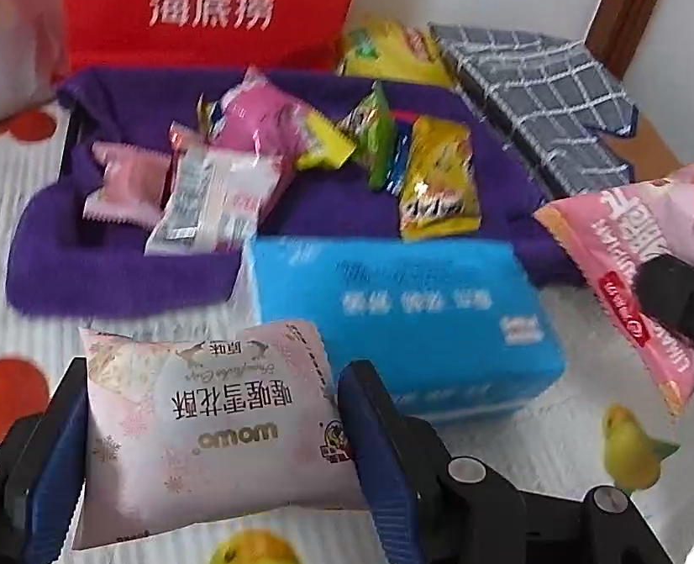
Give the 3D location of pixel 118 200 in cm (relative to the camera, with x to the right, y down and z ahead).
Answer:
(-12.6, -4.5, 26.4)

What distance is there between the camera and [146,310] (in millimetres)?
252

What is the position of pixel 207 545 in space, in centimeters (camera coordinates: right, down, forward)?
(-5.3, 11.4, 19.5)

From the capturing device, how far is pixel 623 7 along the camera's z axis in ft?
1.893

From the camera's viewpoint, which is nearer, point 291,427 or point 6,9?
point 291,427

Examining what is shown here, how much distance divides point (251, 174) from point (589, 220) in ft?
0.648

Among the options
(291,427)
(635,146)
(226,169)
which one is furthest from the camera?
(635,146)

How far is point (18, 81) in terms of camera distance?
31.4cm

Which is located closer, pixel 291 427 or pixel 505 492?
pixel 505 492

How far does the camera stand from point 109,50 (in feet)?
1.109

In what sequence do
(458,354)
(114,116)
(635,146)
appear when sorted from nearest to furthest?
1. (458,354)
2. (114,116)
3. (635,146)

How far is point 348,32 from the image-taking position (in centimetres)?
45.2

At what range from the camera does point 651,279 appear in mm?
137

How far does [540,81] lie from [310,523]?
1.640 feet

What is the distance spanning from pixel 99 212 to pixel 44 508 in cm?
22.4

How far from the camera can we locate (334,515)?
0.221 metres

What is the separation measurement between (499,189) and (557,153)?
0.212 ft

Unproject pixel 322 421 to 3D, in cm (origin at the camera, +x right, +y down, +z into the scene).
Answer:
(-0.4, 2.9, 10.6)

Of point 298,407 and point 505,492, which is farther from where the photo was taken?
point 298,407

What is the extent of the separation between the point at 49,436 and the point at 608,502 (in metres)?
0.099

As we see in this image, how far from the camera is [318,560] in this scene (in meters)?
0.205

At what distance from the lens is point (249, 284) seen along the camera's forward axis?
22.4 cm

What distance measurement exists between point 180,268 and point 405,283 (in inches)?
4.31
